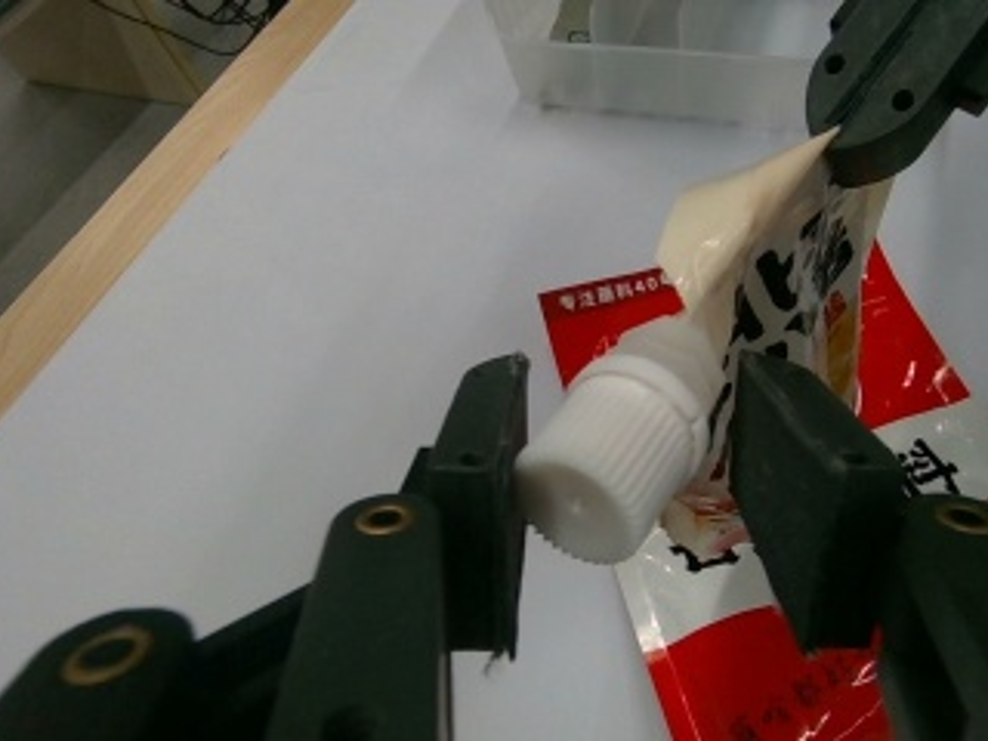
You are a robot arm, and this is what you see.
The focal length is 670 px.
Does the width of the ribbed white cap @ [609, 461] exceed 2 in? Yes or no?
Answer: No
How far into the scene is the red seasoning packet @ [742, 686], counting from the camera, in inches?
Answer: Maybe 8.4 in.
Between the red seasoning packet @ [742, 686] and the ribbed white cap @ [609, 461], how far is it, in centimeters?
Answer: About 16.5 cm, straight-line.
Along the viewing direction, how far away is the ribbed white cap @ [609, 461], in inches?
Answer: 3.3 in.
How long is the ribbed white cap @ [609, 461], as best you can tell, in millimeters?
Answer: 35 mm end to end.
